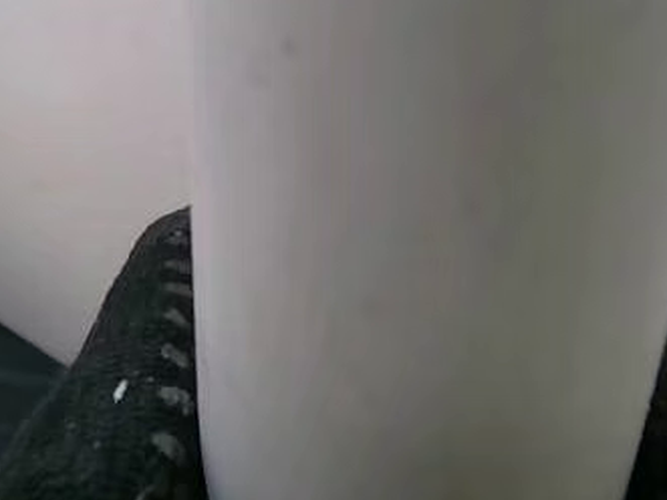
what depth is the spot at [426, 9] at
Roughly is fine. Looks like 5 cm.
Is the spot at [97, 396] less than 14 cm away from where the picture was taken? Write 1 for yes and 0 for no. 1
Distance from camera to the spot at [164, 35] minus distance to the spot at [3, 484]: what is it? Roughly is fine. That's about 28 cm.
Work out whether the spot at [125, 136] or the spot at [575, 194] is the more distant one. Looks like the spot at [125, 136].
